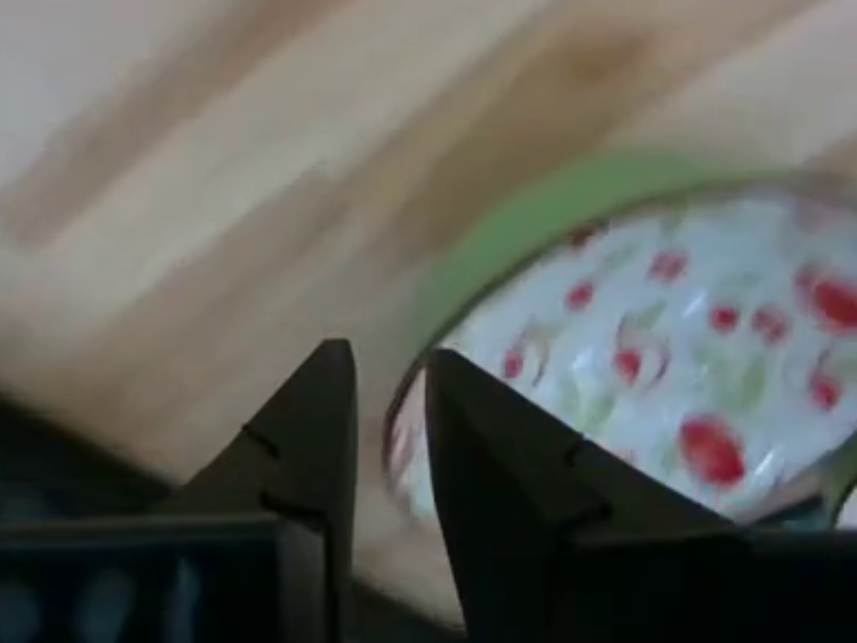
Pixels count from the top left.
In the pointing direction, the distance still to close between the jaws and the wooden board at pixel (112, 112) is 2.4 inches.
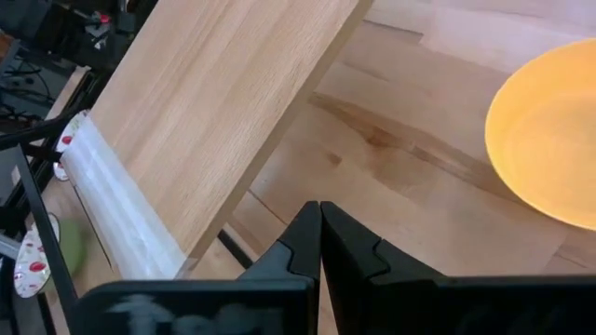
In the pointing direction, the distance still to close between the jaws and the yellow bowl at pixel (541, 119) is 4.8 inches.
